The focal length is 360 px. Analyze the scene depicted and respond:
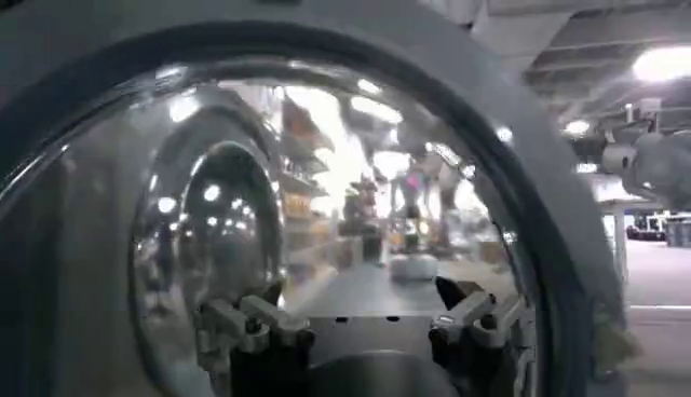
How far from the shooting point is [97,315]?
0.40 meters

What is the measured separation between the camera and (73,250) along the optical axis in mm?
376

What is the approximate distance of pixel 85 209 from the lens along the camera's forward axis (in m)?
0.39

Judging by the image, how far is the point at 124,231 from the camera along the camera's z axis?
43.4cm

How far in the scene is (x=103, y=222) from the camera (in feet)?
1.34

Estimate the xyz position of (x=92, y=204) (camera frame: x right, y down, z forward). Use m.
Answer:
(-0.284, 0.001, 0.394)

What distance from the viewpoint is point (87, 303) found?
38.8 cm

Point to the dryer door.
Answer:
(325, 217)

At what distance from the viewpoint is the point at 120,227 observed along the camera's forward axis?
42.8 cm

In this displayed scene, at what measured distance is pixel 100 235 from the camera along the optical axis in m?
0.40
